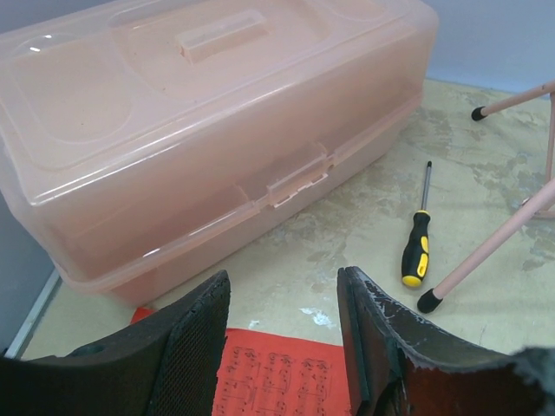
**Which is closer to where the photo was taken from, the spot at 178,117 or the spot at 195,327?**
the spot at 195,327

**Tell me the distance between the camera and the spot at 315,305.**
0.413 metres

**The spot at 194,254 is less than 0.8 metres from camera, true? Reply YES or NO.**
YES

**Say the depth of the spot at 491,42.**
0.580 metres

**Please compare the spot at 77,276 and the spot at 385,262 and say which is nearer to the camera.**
the spot at 77,276

